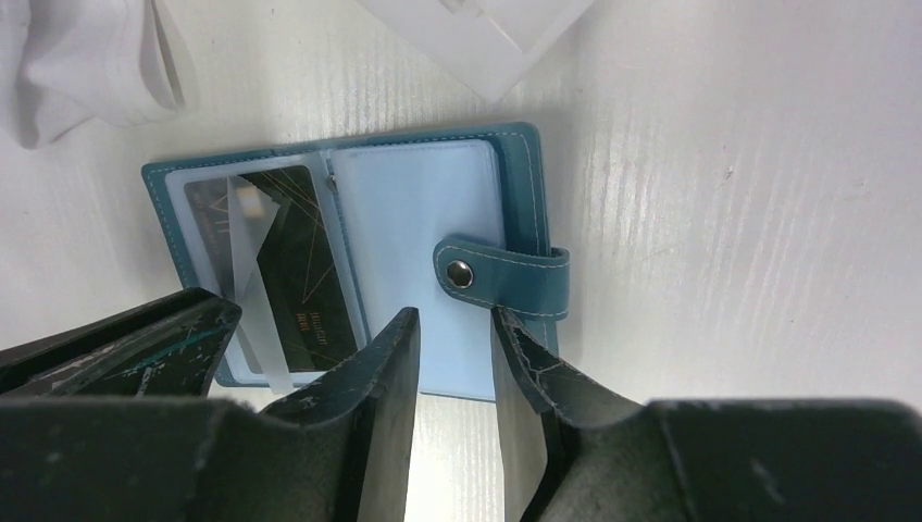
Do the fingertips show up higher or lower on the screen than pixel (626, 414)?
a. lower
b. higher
b

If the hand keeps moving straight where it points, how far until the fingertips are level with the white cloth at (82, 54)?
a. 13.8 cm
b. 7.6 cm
b

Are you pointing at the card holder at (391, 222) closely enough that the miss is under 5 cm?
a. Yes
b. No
a

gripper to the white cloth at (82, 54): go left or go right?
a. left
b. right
a

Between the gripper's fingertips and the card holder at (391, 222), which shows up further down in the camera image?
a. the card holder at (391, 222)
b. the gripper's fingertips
b

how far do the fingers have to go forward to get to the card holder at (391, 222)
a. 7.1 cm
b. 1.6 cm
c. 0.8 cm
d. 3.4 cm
d

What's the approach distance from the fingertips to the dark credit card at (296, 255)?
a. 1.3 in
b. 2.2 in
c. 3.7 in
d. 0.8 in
a

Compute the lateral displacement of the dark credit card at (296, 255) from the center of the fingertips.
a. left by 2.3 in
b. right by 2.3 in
a

